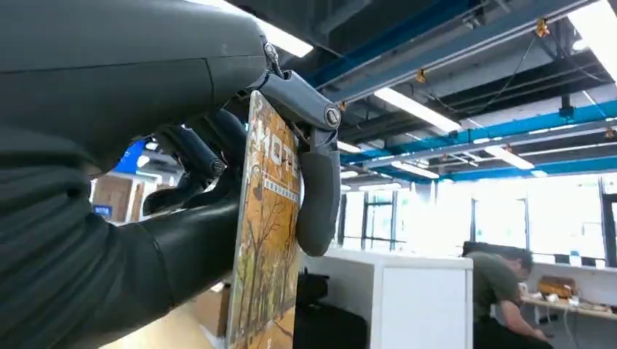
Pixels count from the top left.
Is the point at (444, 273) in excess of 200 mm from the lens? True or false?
true
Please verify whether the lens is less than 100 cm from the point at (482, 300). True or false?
false
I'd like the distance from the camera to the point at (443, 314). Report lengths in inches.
roughly 17.5 in
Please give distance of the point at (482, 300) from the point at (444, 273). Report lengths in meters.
roughly 1.598 m
